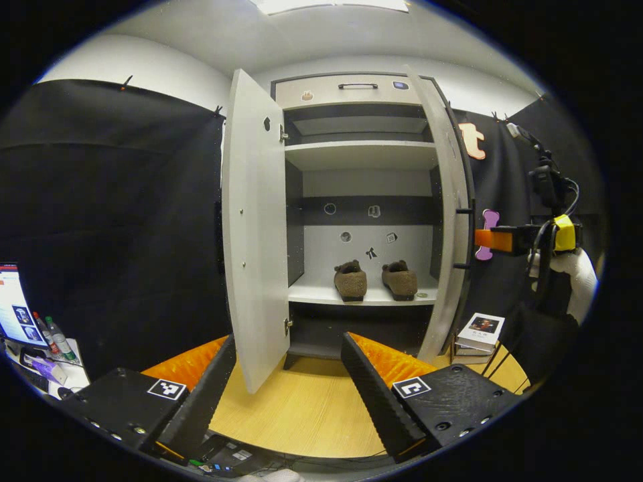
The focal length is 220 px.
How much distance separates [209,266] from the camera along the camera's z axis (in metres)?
1.02

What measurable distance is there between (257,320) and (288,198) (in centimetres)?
39.3

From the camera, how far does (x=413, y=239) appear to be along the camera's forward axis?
0.76 meters

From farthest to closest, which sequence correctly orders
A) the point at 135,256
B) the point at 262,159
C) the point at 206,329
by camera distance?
the point at 206,329, the point at 135,256, the point at 262,159

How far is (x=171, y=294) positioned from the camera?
77.1cm

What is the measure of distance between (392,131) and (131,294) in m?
1.26

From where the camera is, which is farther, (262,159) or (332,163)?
(332,163)

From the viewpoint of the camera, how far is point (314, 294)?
600 mm

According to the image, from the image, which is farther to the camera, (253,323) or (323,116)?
(323,116)

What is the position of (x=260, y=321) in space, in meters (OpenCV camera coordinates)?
(-0.121, 0.188, 0.394)

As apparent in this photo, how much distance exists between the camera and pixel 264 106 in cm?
39.7

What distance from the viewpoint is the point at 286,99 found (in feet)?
1.66

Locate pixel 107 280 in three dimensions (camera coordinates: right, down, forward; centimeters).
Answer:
(-78.6, 16.7, 48.1)

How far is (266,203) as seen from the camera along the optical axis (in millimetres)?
431

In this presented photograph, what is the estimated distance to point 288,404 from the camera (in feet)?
1.36

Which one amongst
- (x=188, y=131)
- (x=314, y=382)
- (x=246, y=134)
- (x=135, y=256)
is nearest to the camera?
(x=246, y=134)

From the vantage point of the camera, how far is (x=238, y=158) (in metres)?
0.31

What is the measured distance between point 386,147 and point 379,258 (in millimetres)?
458

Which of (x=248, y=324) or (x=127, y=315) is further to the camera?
(x=127, y=315)

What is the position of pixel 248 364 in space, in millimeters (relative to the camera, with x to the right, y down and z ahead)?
(-131, 274, 333)

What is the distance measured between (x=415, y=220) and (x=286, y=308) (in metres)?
0.57

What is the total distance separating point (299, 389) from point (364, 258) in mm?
557

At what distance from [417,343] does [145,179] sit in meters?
1.23
